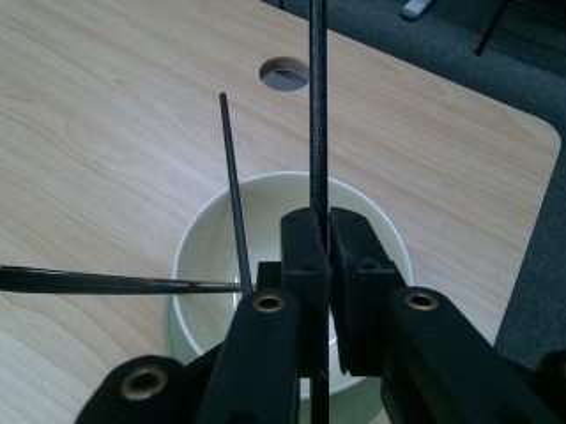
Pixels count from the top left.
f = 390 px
Estimate the camera's range to the point at x=478, y=151.
33.1 cm
Checking: how far is the point at x=363, y=204 from my camera right now?
21.7 cm
Which one is more distant from the lens: the point at x=504, y=368 or the point at x=522, y=308?
The point at x=522, y=308
